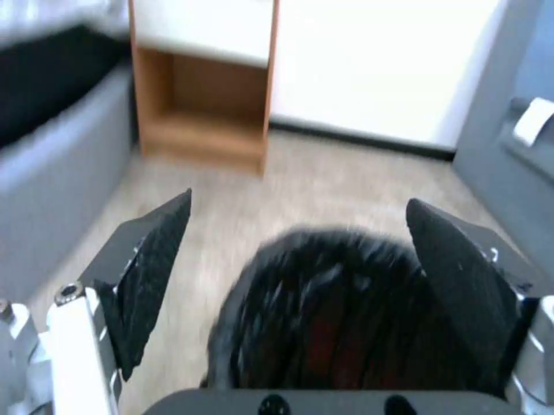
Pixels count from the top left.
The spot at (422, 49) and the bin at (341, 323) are 1015 mm apart.
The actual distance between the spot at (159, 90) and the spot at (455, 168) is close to 1189 mm.
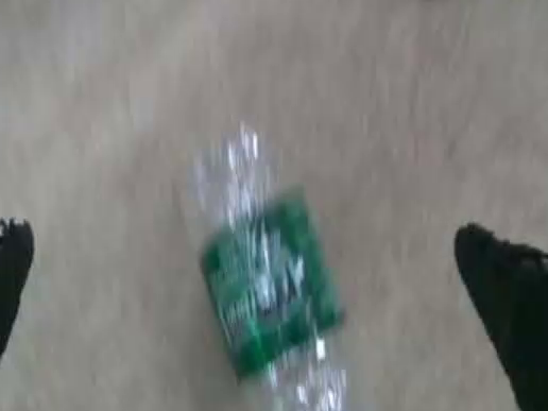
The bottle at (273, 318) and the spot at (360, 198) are 96 mm apart.
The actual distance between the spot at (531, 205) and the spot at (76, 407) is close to 255 mm.
